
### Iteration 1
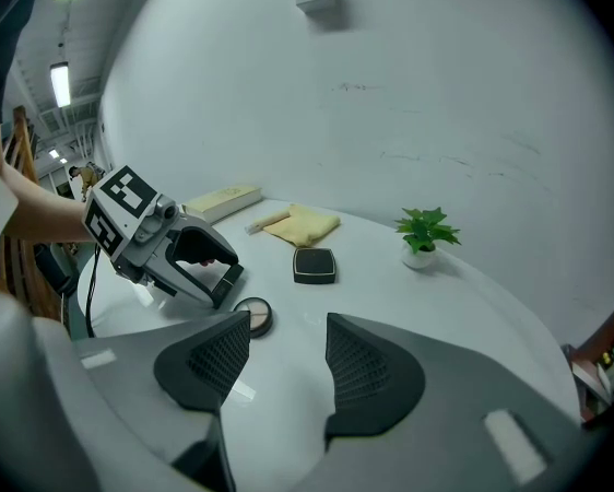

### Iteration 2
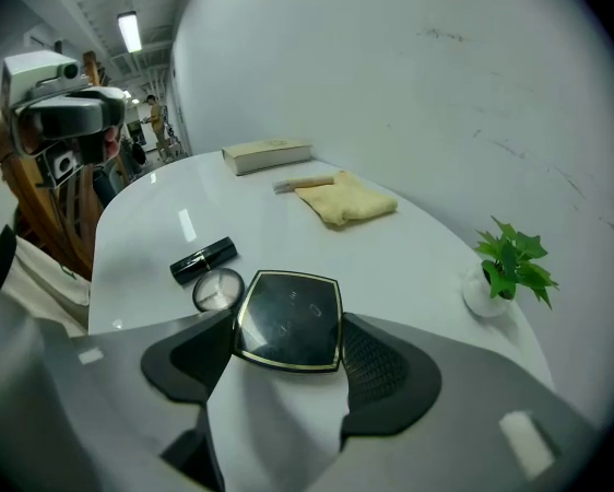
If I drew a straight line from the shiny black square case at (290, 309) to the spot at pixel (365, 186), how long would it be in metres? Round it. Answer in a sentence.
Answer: It comes to 0.31 meters.
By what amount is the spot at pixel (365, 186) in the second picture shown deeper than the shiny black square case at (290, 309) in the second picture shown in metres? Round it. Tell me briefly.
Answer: Something like 0.23 meters.
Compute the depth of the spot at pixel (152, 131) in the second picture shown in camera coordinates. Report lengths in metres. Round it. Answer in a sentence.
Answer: I'd say 2.51 meters.
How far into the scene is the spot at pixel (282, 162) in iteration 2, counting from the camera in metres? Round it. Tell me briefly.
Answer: Somewhere near 0.40 meters.
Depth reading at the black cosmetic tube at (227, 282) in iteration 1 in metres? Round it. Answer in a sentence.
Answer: It's roughly 0.21 meters from the lens.
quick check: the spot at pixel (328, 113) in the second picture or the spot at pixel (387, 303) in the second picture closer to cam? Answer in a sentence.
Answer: Pretty sure it's the spot at pixel (387, 303) in the second picture.
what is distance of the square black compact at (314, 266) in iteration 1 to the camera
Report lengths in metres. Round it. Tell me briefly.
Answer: Roughly 0.26 meters.
